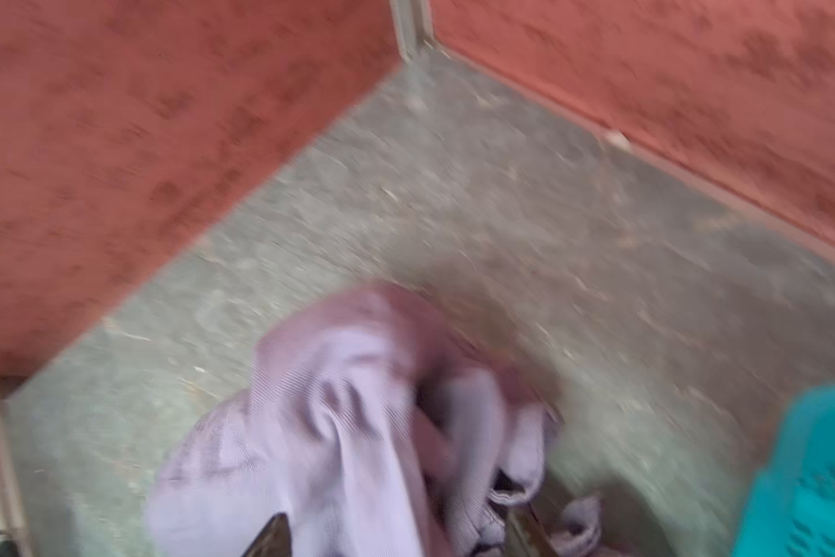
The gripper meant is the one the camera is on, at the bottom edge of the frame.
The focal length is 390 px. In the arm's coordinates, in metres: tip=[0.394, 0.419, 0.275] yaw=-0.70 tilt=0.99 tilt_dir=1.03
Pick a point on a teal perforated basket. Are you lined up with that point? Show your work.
Teal perforated basket: at (832, 553)
Going straight down, the gripper lands at: (453, 542)
Gap right in the picture ≈ 0.240 m
Gap up in the picture ≈ -0.007 m
Picture right, in the arm's axes = (cos(yaw), sin(yaw)) = (cos(-0.70), sin(-0.70)) = (0.765, -0.644)
Picture up, in the arm's axes = (-sin(yaw), cos(yaw)) = (0.644, 0.765)
Move = gap right × picture right + gap up × picture up = 0.240 × (0.765, -0.644) + (-0.007) × (0.644, 0.765) = (0.179, -0.160) m
Target = tip + move = (0.394, 0.419) + (0.179, -0.160) = (0.573, 0.259) m
Distance to move = √(0.179² + (-0.160)²) = 0.240 m
Lined up (within 0.02 m)? 0.240 ≥ 0.02, so no
